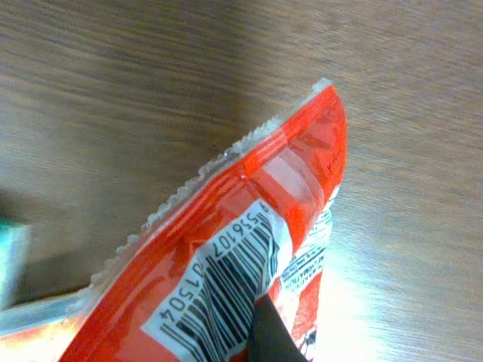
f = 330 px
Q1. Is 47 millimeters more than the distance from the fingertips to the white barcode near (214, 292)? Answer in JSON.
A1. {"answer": true}

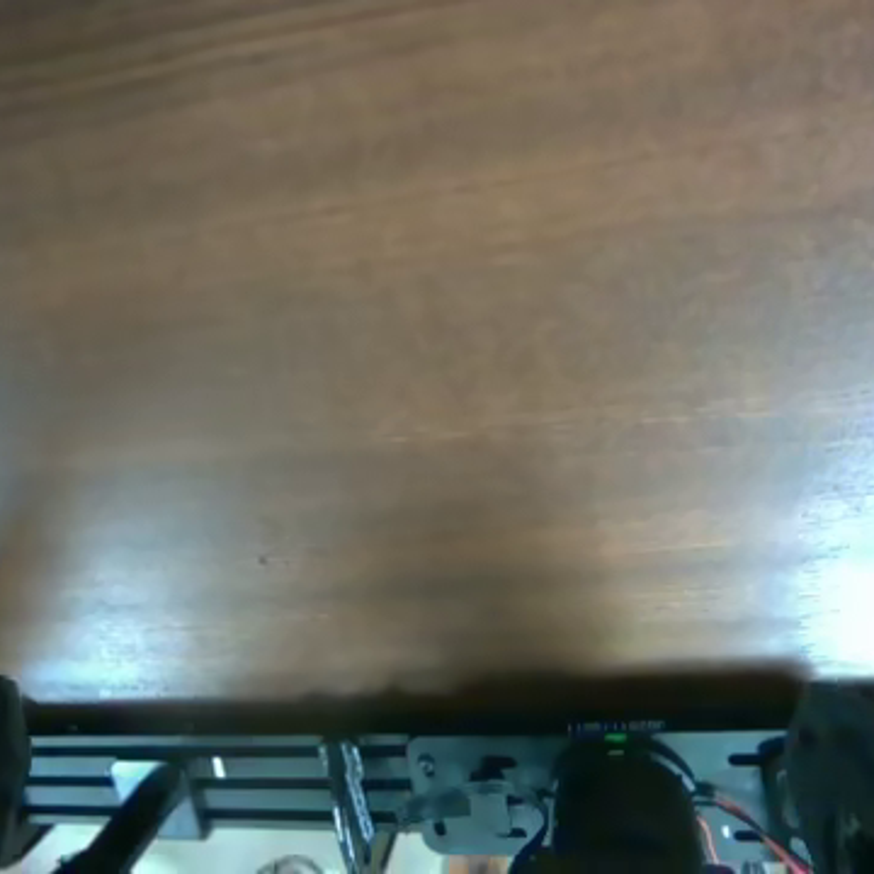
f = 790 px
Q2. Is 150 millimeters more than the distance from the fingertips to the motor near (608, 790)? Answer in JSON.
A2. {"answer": false}

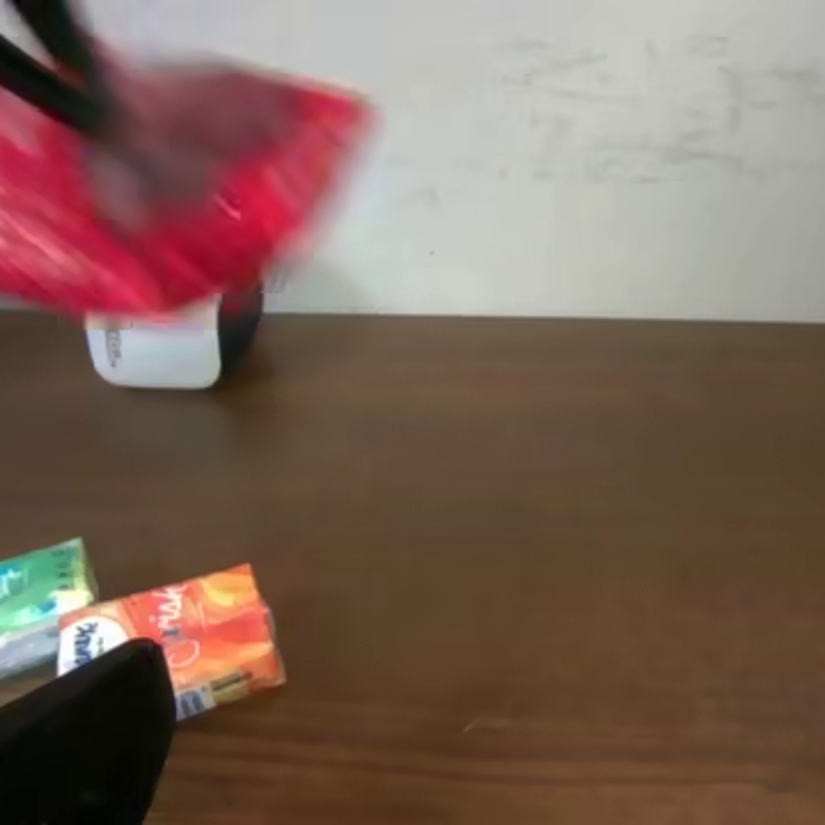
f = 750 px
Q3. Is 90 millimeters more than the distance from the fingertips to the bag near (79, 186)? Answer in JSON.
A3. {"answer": false}

